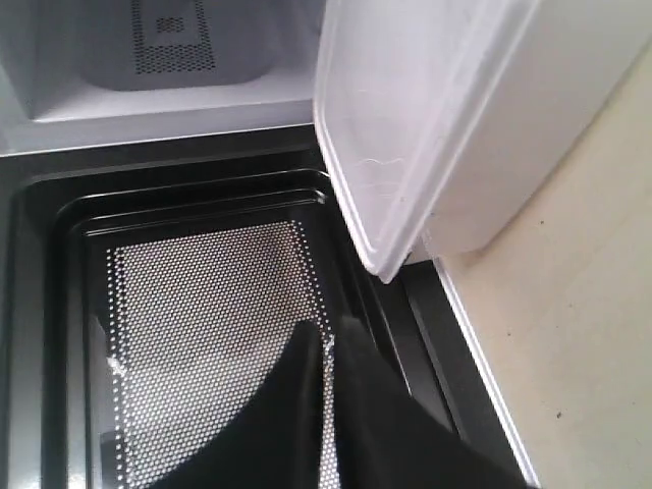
Is the surface at (36, 438) farther from the camera than the surface at (141, 172)? (yes/no) No.
In this image, is the surface at (94, 89) over 72 centimeters away from the camera? (yes/no) No.
what is distance of the surface at (492, 448) to the camera
(Unit: cm) A rough figure will do. 24 centimeters.
Say whether the surface at (225, 399) is located less than 10 centimeters from the camera that shot this. (yes/no) No.
How far does the camera sit from the surface at (389, 149) (cm)? A rough figure will do. 22 centimeters.
Measure the straight-line distance from the surface at (94, 89) to the surface at (389, 149). (Unit: cm) A rough figure will do. 20 centimeters.
Depth of the surface at (374, 93) from the viewer (cm)? A rough figure will do. 23 centimeters.
